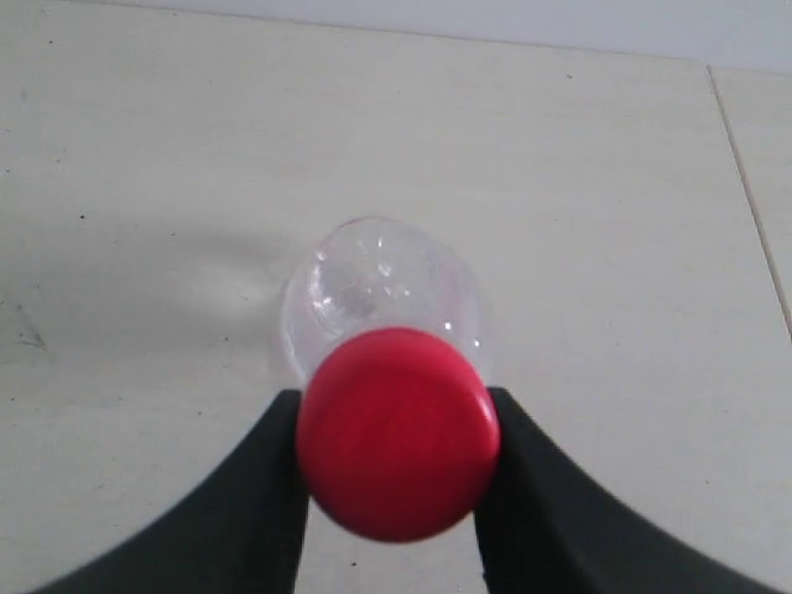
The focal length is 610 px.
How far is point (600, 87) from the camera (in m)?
0.41
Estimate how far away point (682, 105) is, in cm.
41.6
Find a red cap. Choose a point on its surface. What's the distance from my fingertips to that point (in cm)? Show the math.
Where the fingertips would meet: pixel (402, 443), depth: about 12.0 cm
Red cap: pixel (400, 432), depth: about 8.9 cm
Forward = object depth - fingertip depth = 8.9 - 12.0 = -3.1 cm
Right of the fingertips: about -0.1 cm
Down from the fingertips: about -1.0 cm
Total distance = sqrt(forward^2 + right^2 + down^2) = sqrt((-3.1)^2 + (-0.1)^2 + (-1.0)^2) = 3.3 cm
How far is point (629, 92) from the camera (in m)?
0.41
